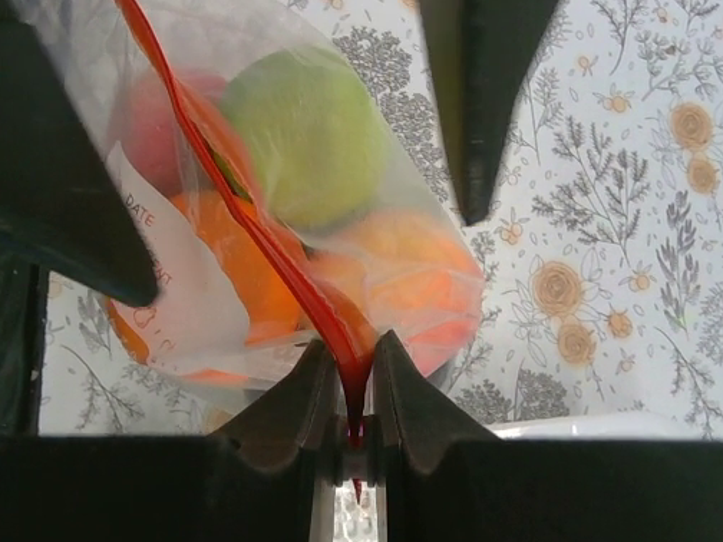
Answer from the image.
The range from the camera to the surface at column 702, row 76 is 452 millimeters.
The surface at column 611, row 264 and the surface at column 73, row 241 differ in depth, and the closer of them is the surface at column 73, row 241.
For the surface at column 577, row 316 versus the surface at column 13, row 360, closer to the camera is the surface at column 13, row 360.
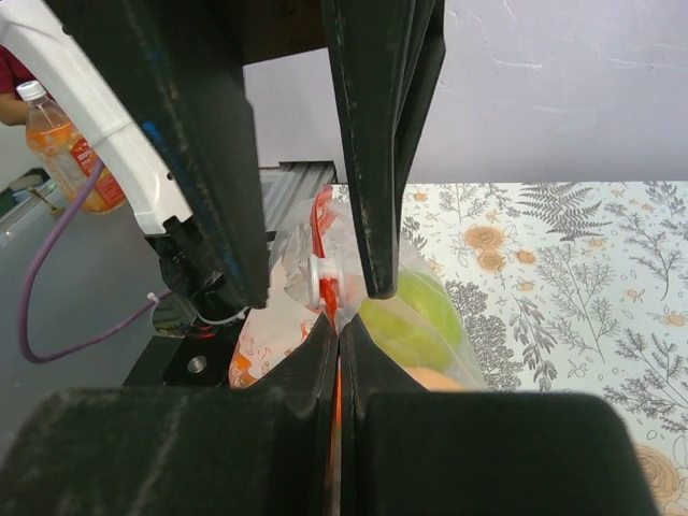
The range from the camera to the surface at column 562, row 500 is 29 millimeters.
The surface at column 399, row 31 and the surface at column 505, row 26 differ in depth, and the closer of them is the surface at column 399, row 31.
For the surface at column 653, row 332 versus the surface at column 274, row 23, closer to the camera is the surface at column 274, row 23.
